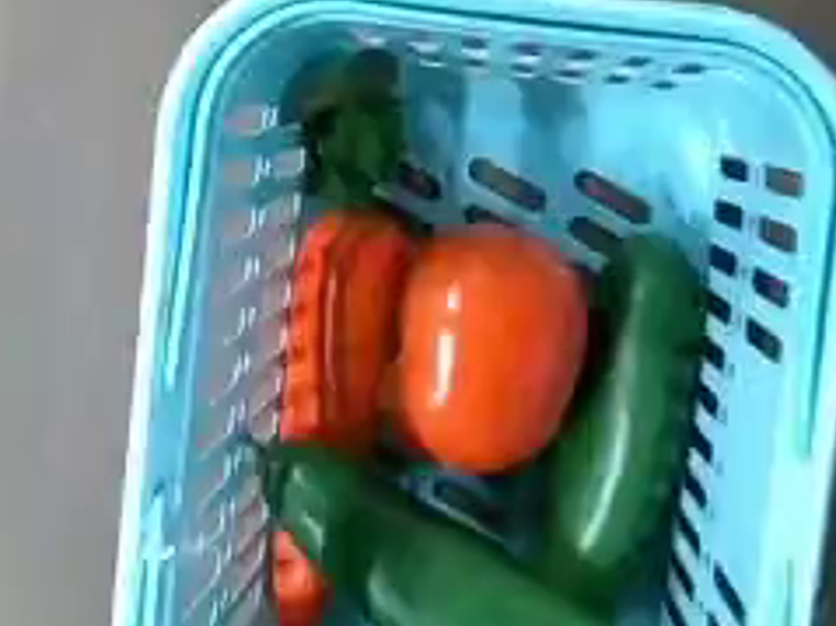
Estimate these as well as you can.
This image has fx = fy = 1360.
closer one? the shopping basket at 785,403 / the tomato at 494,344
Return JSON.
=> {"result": "shopping basket"}
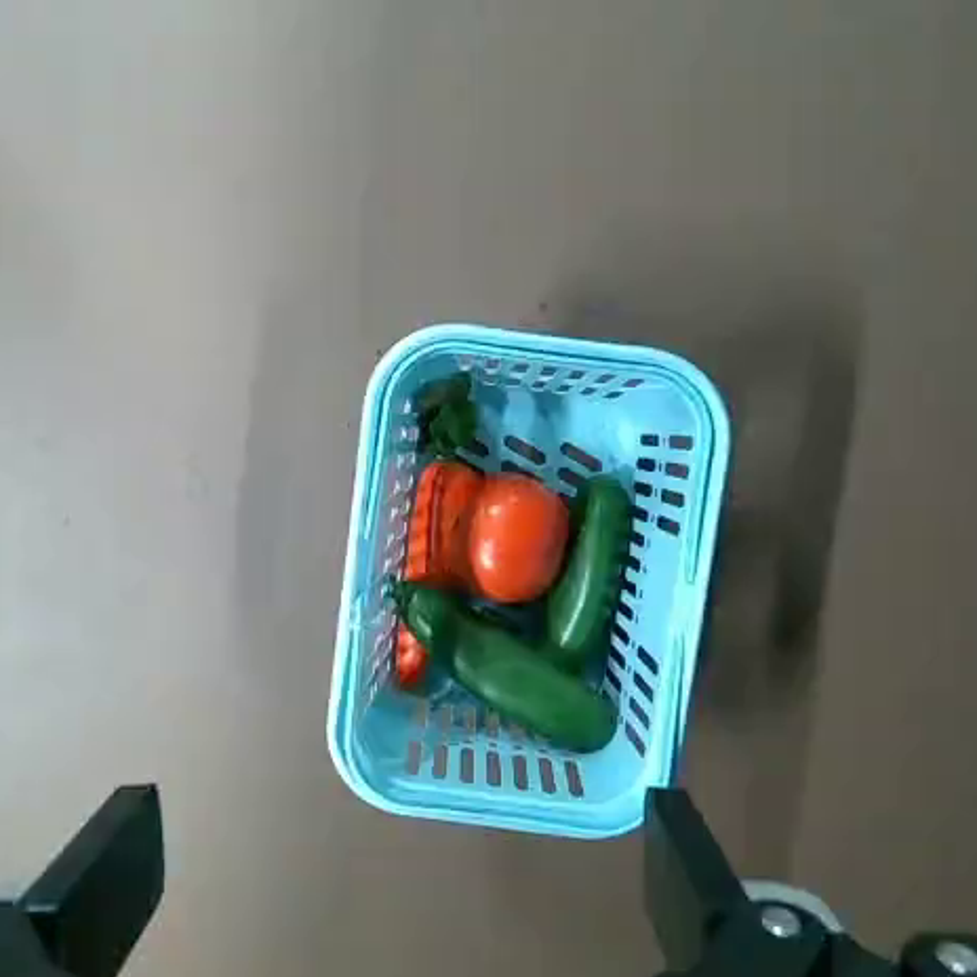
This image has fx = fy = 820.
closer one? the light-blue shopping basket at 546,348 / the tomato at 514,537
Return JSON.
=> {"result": "light-blue shopping basket"}
